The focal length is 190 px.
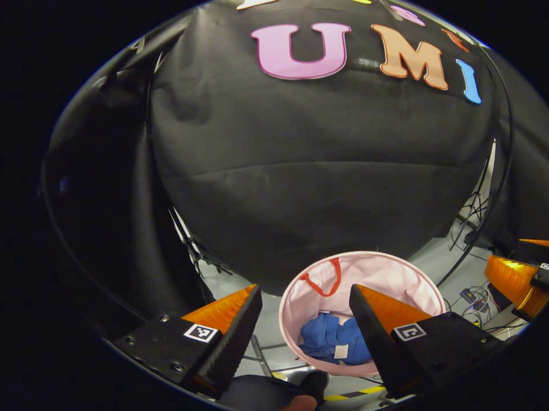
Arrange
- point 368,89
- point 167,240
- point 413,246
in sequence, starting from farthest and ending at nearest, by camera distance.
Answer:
1. point 413,246
2. point 167,240
3. point 368,89

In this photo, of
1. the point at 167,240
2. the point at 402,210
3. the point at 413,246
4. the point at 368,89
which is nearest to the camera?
the point at 368,89

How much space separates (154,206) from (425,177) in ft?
2.848

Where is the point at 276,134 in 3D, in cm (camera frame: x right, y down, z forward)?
(-0.1, -21.7, 46.0)

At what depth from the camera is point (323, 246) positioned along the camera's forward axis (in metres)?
0.615

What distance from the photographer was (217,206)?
1.754 feet

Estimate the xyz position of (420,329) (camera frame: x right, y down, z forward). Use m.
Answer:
(0.068, 0.072, 0.048)

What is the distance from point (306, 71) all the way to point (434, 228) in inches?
35.19

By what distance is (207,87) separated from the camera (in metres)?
0.388

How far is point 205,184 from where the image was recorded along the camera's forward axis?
1.644 ft

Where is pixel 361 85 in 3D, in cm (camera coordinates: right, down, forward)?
(22.5, -39.4, 37.1)

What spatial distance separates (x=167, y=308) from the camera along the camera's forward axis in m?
0.413

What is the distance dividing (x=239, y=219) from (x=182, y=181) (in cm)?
22.2

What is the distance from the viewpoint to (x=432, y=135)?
392 millimetres

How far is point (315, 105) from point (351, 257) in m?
0.469

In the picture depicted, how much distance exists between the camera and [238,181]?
507 millimetres

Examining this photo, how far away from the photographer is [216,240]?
604mm

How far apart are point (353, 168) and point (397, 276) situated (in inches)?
14.56

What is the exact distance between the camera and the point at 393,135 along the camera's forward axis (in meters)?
0.428

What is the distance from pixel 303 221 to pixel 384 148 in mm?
362

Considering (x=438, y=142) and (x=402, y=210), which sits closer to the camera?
(x=438, y=142)

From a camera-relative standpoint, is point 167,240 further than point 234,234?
No

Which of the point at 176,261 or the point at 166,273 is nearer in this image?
the point at 166,273
